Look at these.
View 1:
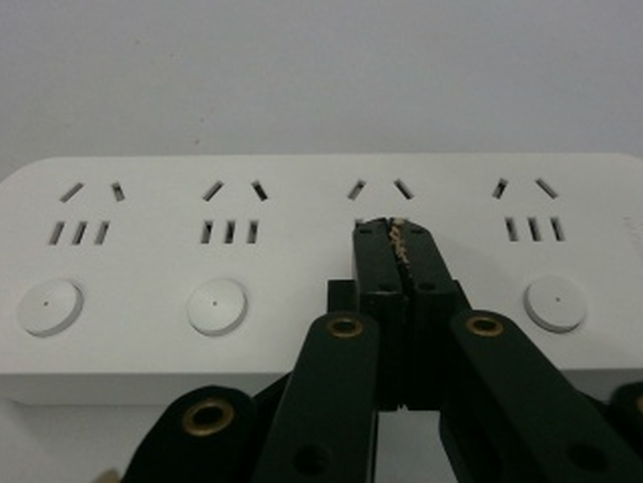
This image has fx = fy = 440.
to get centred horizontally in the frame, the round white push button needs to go left.
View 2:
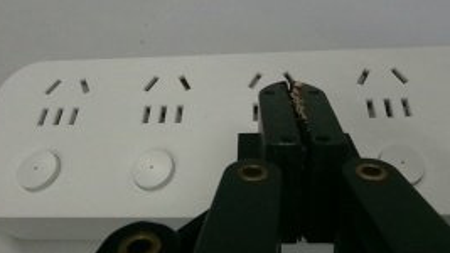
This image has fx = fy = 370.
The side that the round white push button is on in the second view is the left.
